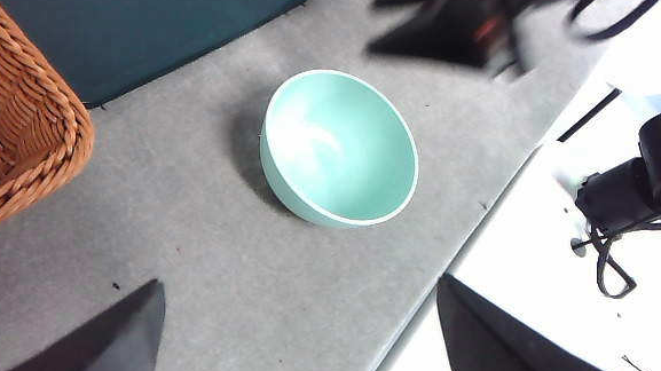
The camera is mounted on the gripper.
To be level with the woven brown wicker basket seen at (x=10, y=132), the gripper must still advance 0.184 m.
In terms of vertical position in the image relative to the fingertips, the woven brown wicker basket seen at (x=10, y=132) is further up.
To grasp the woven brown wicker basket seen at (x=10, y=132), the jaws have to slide left.
